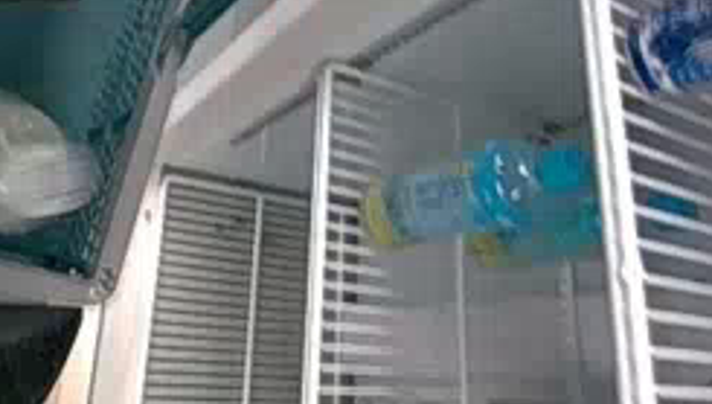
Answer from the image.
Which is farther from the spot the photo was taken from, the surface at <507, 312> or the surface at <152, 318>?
The surface at <152, 318>.

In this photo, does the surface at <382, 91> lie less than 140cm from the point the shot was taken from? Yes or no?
Yes.

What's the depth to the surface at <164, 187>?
96.0cm.

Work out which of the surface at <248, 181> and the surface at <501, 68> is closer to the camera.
The surface at <501, 68>.

